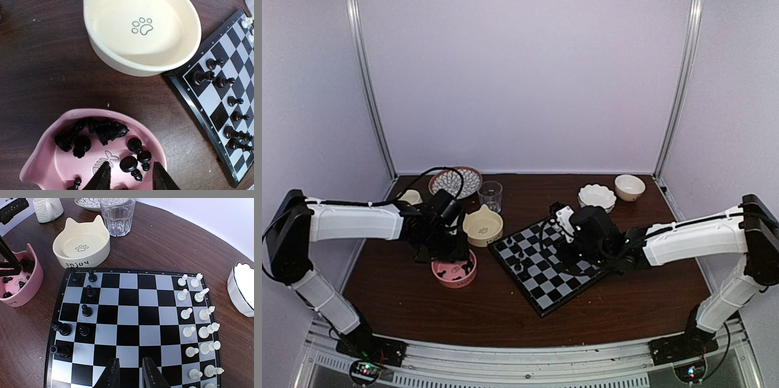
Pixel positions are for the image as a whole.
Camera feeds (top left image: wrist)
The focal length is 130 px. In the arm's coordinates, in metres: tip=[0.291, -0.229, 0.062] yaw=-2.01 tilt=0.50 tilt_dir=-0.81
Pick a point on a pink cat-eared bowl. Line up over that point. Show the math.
Pink cat-eared bowl: pixel (43, 136)
Where the gripper would land: (124, 149)
Error right in the picture ≈ -0.073 m
Error up in the picture ≈ 0.021 m
Picture right, in the arm's axes = (cos(yaw), sin(yaw)) = (cos(-2.01), sin(-2.01)) = (-0.425, -0.905)
Picture up, in the arm's axes = (-sin(yaw), cos(yaw)) = (0.905, -0.425)
Move = error right × picture right + error up × picture up = -0.073 × (-0.425, -0.905) + 0.021 × (0.905, -0.425) = (0.050, 0.057) m
Target = tip + move = (0.291, -0.229) + (0.050, 0.057) = (0.341, -0.172) m
Distance to move = √(0.050² + 0.057²) = 0.076 m
Lined up to begin with (within 0.02 m)? 0.076 ≥ 0.02, so no
